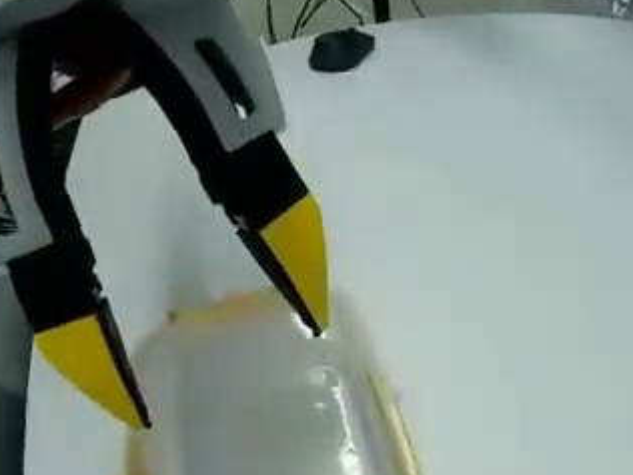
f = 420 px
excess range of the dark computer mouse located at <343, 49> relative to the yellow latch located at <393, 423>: 0.250 m
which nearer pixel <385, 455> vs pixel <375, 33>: pixel <385, 455>
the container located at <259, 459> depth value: 0.208 m
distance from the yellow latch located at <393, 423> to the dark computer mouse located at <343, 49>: 0.409 m
